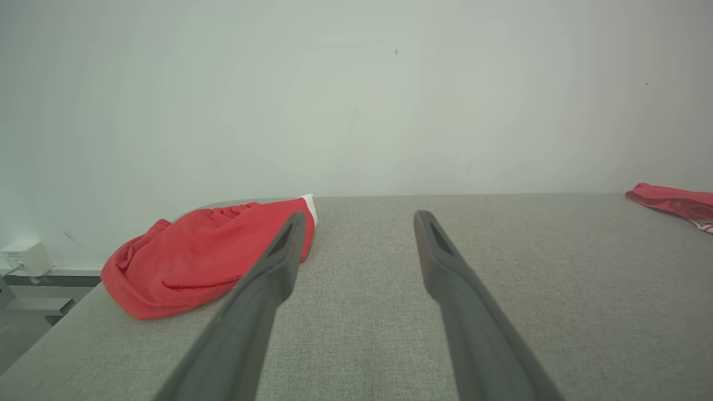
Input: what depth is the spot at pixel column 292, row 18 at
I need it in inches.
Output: 19.8 in.
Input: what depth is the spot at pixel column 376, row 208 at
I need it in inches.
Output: 16.9 in.
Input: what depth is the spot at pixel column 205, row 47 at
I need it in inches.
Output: 20.4 in.
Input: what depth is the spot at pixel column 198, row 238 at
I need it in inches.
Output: 12.1 in.
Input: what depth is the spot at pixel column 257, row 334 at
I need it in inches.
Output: 2.7 in.
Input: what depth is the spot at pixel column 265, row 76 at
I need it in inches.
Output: 21.4 in.
